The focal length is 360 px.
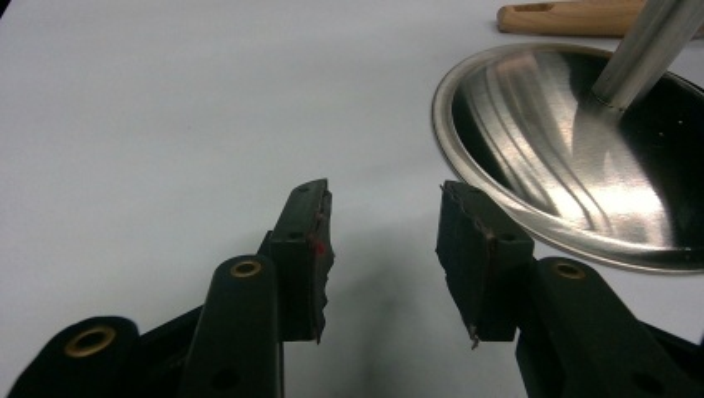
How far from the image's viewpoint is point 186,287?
4.78 inches

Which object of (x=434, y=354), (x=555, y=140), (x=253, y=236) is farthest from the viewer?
(x=555, y=140)

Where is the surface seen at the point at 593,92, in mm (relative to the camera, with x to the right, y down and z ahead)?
(114, -51, 169)

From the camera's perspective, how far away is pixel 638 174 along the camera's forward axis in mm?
147

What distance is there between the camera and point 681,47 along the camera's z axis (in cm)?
13.2

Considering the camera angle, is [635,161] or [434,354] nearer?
[434,354]

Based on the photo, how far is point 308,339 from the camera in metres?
0.074

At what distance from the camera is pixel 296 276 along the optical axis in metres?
0.071

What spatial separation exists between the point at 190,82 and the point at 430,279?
0.529 feet

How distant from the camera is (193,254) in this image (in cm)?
12.9

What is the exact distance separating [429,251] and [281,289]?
0.235ft

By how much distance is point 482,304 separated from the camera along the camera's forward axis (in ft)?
0.240

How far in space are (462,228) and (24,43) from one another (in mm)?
277

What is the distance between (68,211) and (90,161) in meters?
0.027

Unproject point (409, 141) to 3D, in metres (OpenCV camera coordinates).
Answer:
(0.026, -0.026, 0.165)

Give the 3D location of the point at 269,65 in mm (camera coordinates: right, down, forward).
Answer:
(-46, -76, 202)

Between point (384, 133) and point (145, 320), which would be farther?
point (384, 133)

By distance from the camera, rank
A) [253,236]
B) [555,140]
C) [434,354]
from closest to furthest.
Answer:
[434,354] → [253,236] → [555,140]

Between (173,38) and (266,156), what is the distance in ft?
0.406

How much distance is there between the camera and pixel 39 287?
121 millimetres

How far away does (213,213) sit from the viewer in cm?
14.1

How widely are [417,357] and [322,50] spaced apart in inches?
6.88

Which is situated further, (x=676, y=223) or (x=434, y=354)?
(x=676, y=223)
